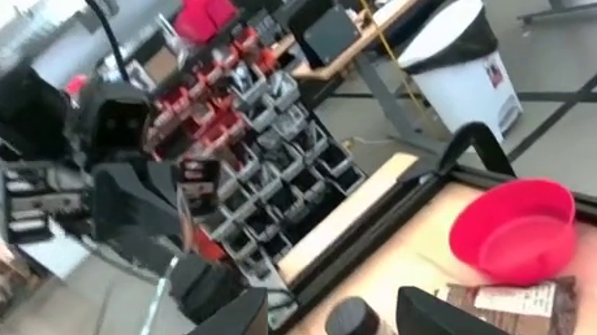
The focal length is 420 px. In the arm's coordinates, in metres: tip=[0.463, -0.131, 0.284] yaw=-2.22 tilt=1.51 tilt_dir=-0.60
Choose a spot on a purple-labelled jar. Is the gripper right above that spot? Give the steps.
Purple-labelled jar: at (362, 334)
Going straight down, the gripper lands: below the picture
Offset right in the picture ≈ -0.065 m
Offset up in the picture ≈ 0.190 m
Picture right, in the arm's axes = (cos(yaw), sin(yaw)) = (cos(-2.22), sin(-2.22)) = (-0.605, -0.797)
Picture up, in the arm's axes = (-sin(yaw), cos(yaw)) = (0.797, -0.605)
Move = offset right * picture right + offset up * picture up = -0.065 * (-0.605, -0.797) + 0.190 * (0.797, -0.605) = (0.191, -0.063) m
Goal = tip + move = (0.463, -0.131) + (0.191, -0.063) = (0.654, -0.194) m
Distance to move = sqrt(0.191^2 + (-0.063)^2) = 0.201 m
Lined up (within 0.02 m)? 0.201 >= 0.02, so no
